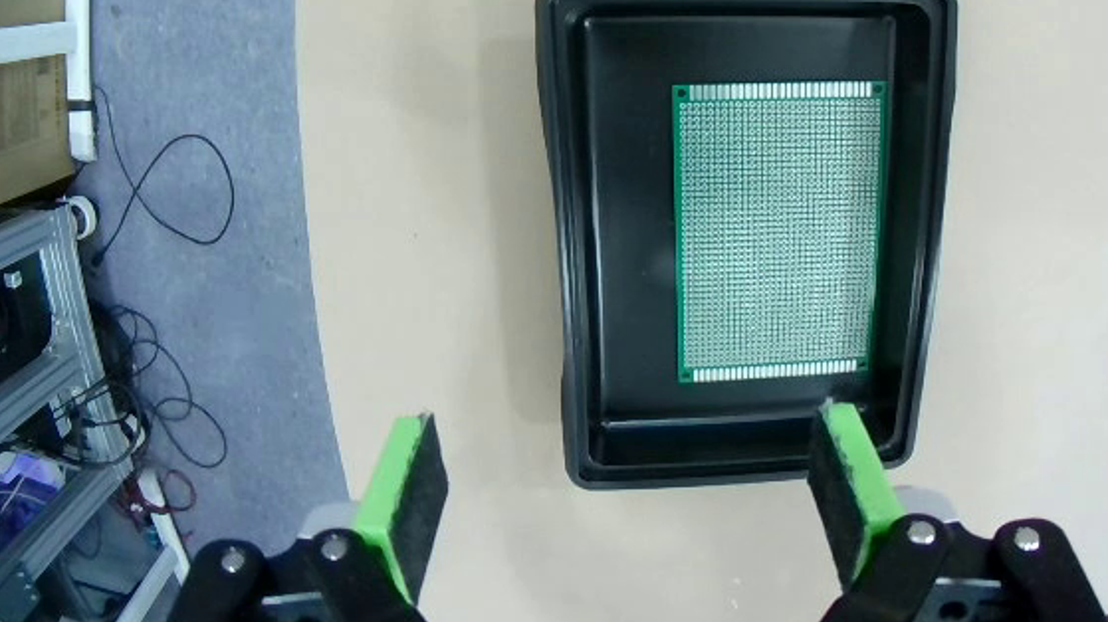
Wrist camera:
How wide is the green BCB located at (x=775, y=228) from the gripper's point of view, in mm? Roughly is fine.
79
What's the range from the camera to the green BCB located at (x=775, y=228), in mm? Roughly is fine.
264
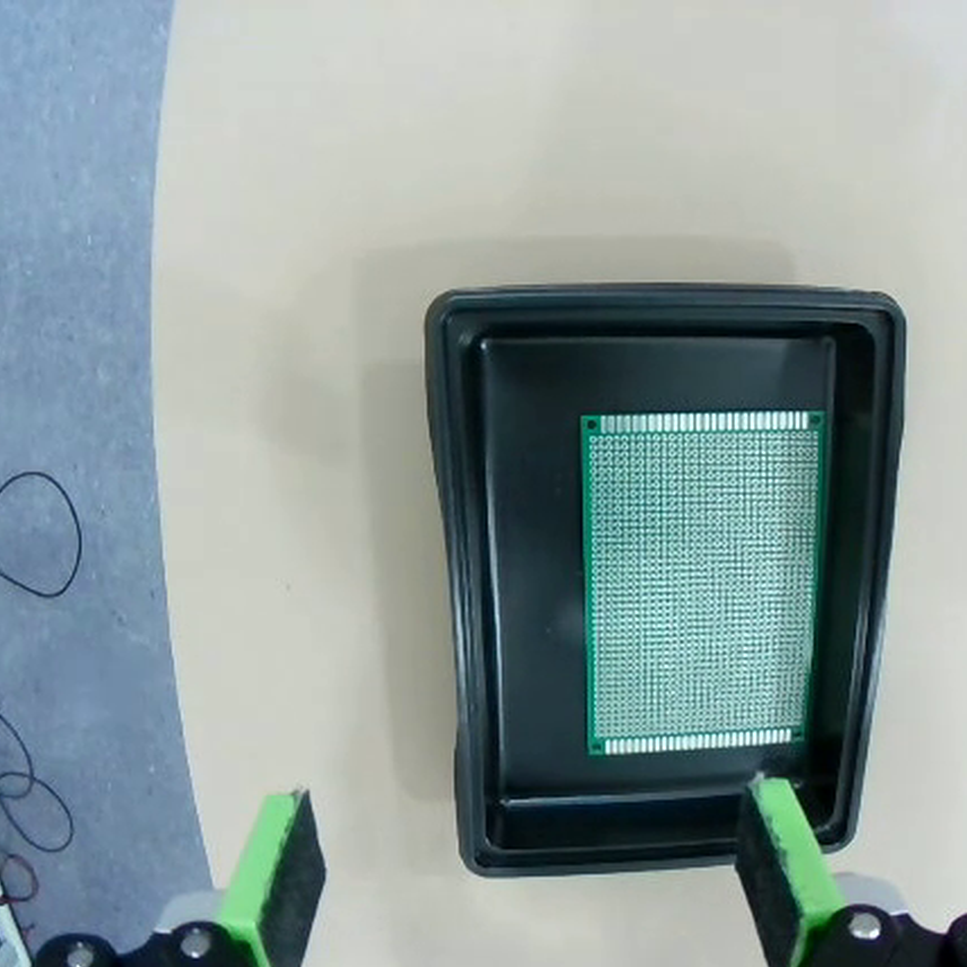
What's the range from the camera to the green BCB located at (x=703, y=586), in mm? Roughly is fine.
264
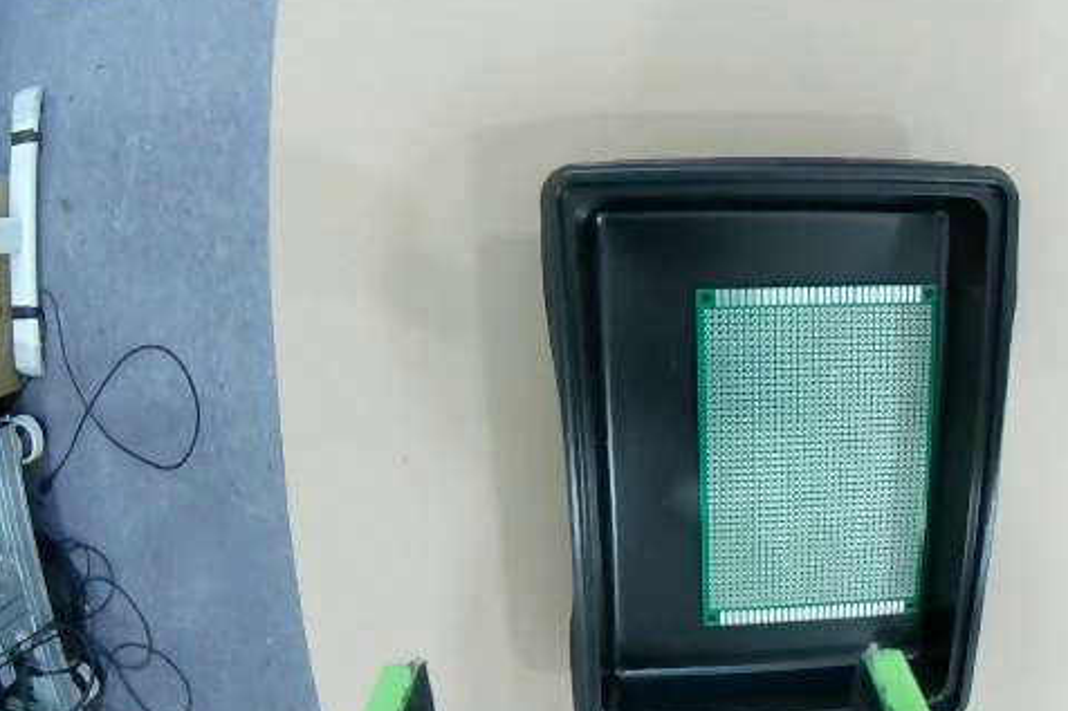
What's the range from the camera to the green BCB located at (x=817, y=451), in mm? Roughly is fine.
264
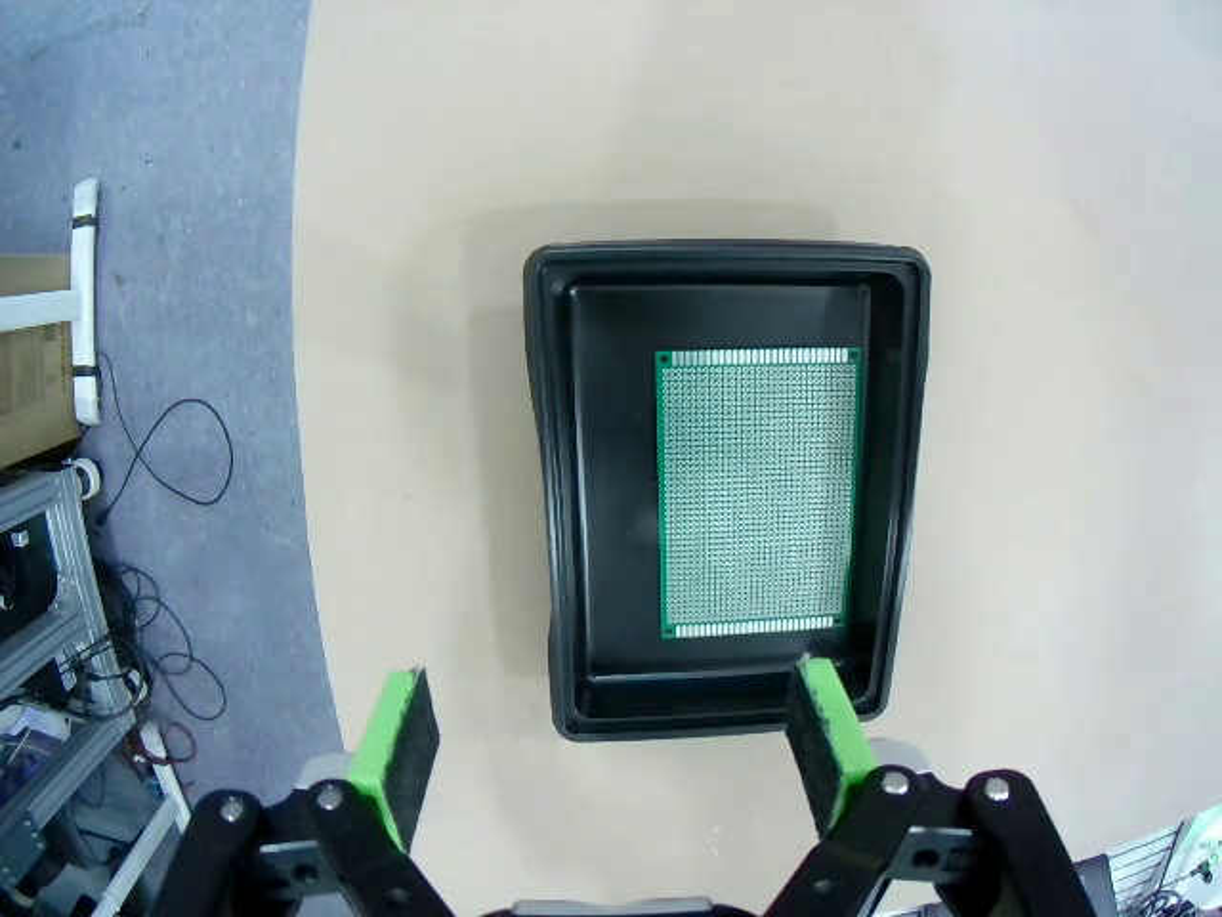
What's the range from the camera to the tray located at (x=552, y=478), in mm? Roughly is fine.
231
